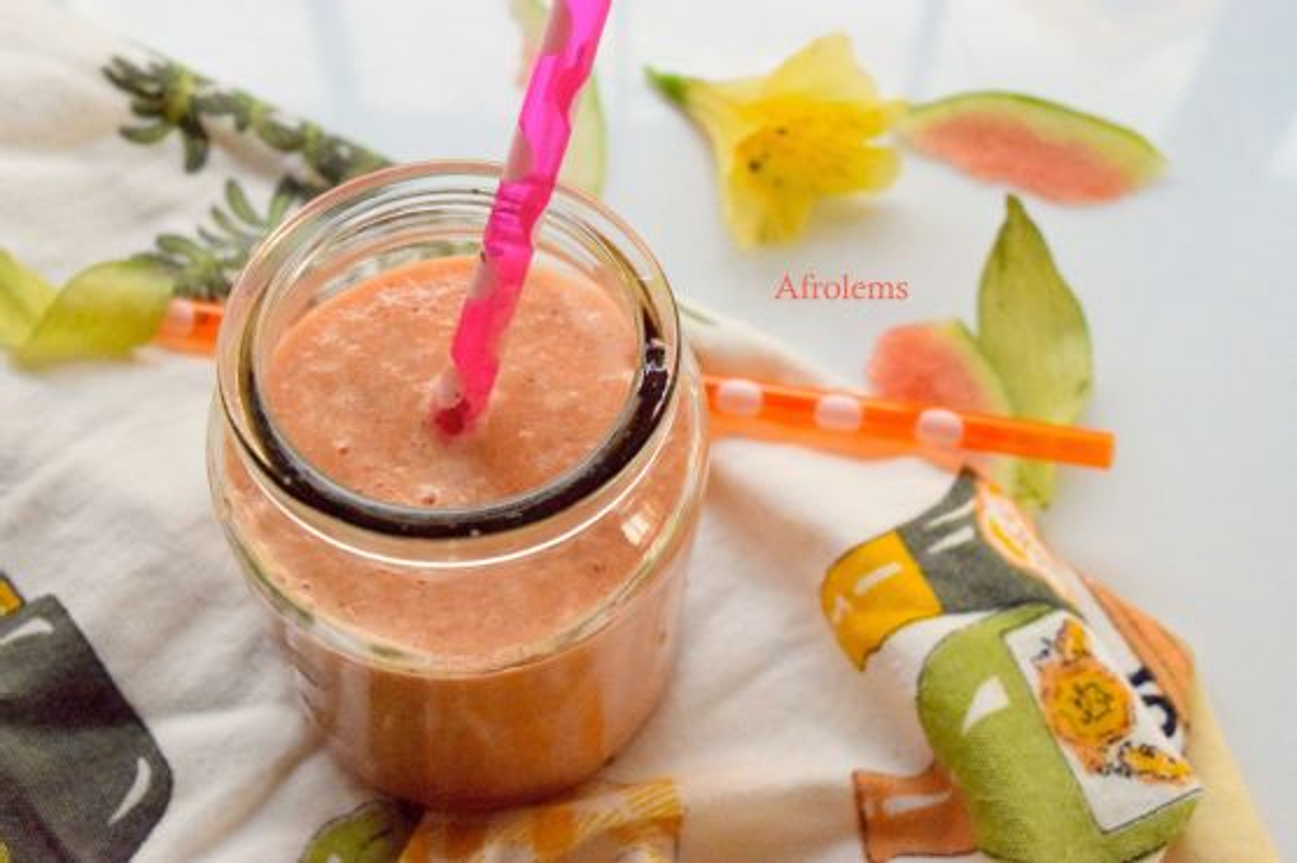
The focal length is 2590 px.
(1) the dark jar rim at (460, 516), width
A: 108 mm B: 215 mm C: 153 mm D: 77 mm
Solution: D
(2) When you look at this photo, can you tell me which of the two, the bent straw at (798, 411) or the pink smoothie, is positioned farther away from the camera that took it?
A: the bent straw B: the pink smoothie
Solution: A
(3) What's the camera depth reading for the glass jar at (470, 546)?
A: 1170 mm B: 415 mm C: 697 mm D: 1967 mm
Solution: B
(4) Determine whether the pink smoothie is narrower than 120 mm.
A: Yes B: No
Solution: A
